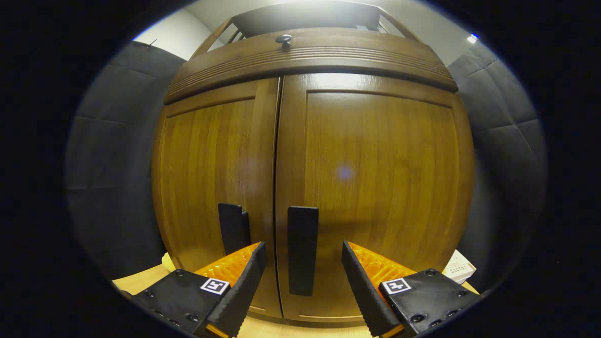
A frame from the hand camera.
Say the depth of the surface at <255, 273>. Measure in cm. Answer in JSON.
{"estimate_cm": 10.2}
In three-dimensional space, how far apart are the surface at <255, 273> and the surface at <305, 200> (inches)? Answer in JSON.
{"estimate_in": 4.2}
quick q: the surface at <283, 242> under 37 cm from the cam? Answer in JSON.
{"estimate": true}
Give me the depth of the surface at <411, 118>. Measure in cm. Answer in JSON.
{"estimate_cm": 15.8}
